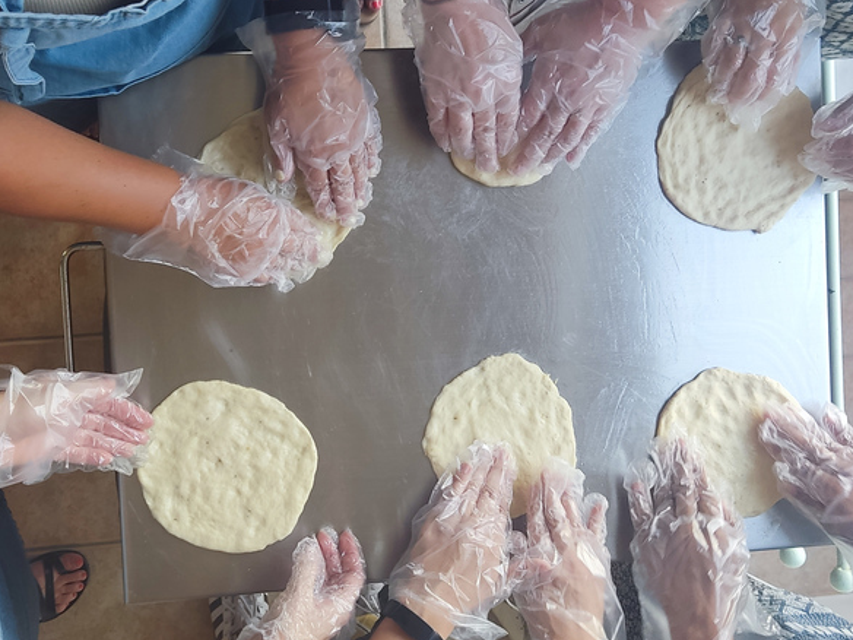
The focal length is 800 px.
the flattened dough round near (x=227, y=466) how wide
Close to 0.162 meters.
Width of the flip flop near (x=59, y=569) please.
Looks like 0.096 meters.
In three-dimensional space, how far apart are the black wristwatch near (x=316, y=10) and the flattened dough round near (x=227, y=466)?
~0.416 meters
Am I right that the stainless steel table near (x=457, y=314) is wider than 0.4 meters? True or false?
True
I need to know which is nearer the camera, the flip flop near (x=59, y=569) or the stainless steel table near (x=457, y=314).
Pretty sure it's the stainless steel table.
